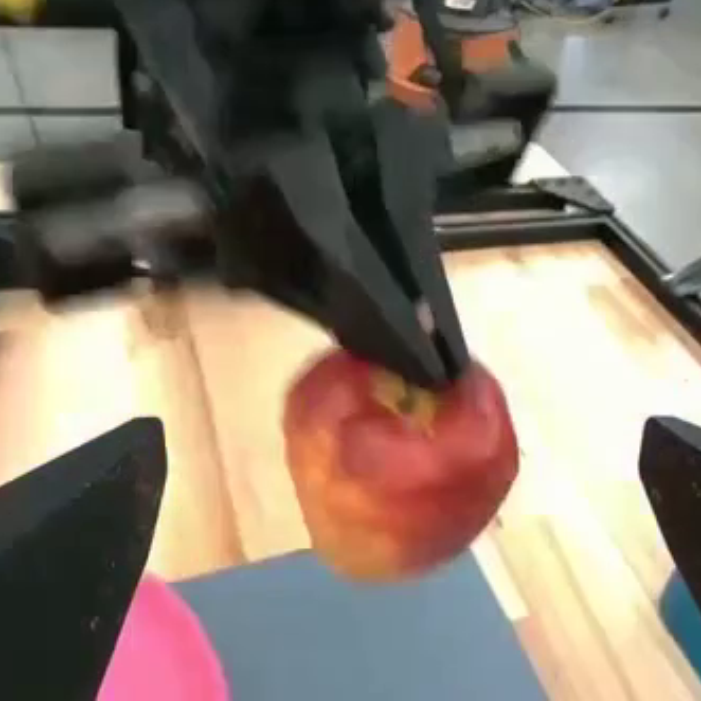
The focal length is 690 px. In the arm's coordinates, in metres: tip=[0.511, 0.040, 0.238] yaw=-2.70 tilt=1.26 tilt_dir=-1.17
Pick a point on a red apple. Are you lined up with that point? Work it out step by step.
Red apple: pixel (399, 464)
Spot straight below the gripper: below the image
Offset right in the image ≈ 0.008 m
Offset up in the image ≈ 0.038 m
Image right, in the arm's axes = (cos(yaw), sin(yaw)) = (cos(-2.70), sin(-2.70)) = (-0.904, -0.427)
Image up, in the arm's axes = (-sin(yaw), cos(yaw)) = (0.427, -0.904)
Move = offset right × image right + offset up × image up = 0.008 × (-0.904, -0.427) + 0.038 × (0.427, -0.904) = (0.009, -0.038) m
Target = tip + move = (0.511, 0.040) + (0.009, -0.038) = (0.520, 0.002) m
Distance to move = √(0.009² + (-0.038)²) = 0.039 m
Lined up (within 0.02 m)? 0.039 ≥ 0.02, so no
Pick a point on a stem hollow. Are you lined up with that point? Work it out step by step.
Stem hollow: pixel (414, 405)
Spot straight below the gripper: below the image
Offset right in the image ≈ 0.013 m
Offset up in the image ≈ 0.055 m
Image right, in the arm's axes = (cos(yaw), sin(yaw)) = (cos(-2.70), sin(-2.70)) = (-0.904, -0.427)
Image up, in the arm's axes = (-sin(yaw), cos(yaw)) = (0.427, -0.904)
Move = offset right × image right + offset up × image up = 0.013 × (-0.904, -0.427) + 0.055 × (0.427, -0.904) = (0.012, -0.055) m
Target = tip + move = (0.511, 0.040) + (0.012, -0.055) = (0.523, -0.015) m
Distance to move = √(0.012² + (-0.055)²) = 0.056 m
Lined up (within 0.02 m)? 0.056 ≥ 0.02, so no
